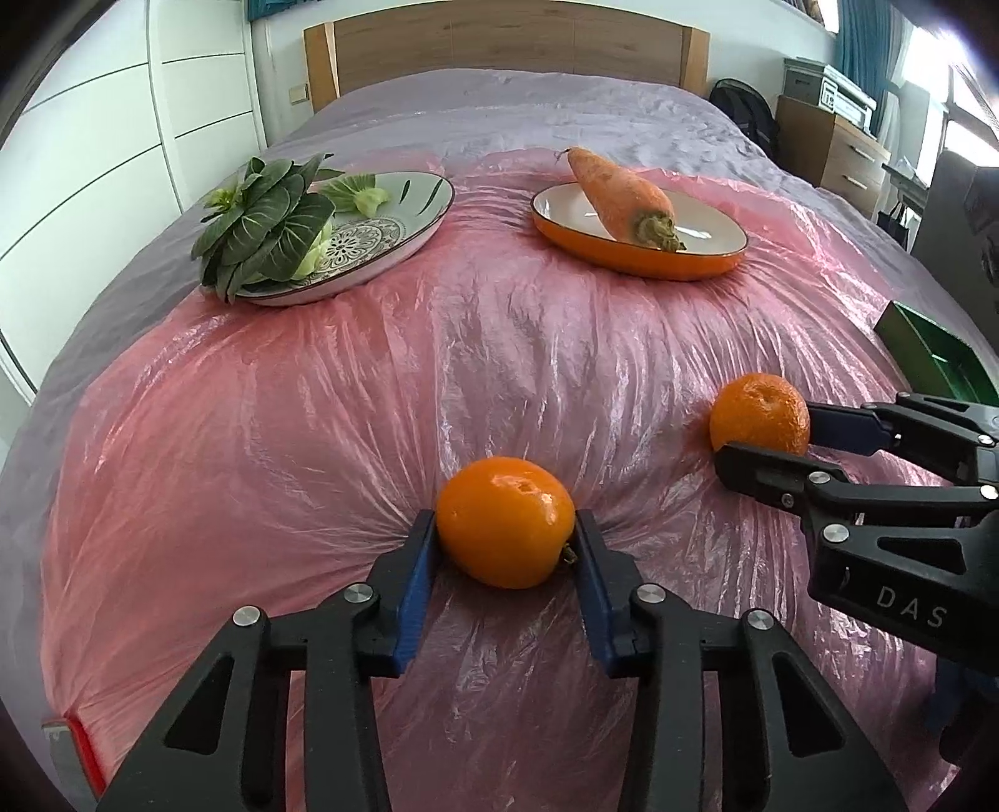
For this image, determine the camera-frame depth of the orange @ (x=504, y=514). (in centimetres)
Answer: approximately 9.7 cm
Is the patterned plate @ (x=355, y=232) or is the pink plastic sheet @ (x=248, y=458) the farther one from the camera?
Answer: the patterned plate
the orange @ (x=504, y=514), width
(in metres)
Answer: approximately 0.037 m
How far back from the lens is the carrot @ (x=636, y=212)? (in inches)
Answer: approximately 8.0 in
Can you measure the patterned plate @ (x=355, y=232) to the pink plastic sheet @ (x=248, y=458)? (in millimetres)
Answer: approximately 230 mm
